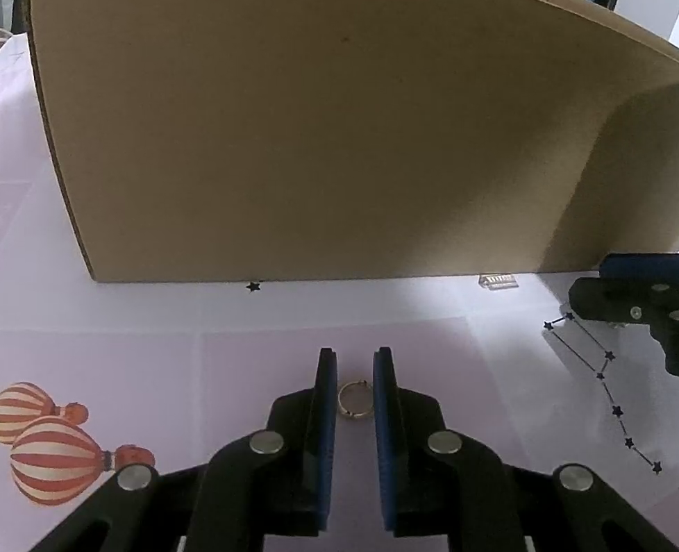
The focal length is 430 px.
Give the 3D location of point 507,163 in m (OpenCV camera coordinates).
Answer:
(0.055, -0.037, 0.128)

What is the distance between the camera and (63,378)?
0.378 feet

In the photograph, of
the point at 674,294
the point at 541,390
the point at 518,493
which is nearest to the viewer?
the point at 518,493

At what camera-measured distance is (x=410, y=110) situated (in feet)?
0.360

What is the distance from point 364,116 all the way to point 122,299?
0.105 m

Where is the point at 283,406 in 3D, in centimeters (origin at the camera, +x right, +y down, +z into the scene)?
(-1.3, 3.0, 9.5)

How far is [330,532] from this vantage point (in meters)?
0.099

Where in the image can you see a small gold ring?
(355, 401)

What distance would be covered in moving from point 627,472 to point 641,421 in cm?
2.6

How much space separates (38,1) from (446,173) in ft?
0.422

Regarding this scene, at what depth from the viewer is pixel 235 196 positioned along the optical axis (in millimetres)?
125

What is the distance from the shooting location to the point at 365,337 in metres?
0.147

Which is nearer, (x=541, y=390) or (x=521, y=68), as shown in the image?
(x=521, y=68)

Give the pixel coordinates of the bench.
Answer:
(145,357)

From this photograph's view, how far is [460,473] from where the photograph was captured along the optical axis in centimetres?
6.9

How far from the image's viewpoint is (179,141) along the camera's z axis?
0.352ft

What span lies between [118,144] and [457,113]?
0.096 m

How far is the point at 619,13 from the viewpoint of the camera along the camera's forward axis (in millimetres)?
987

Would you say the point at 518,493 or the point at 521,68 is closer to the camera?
the point at 518,493
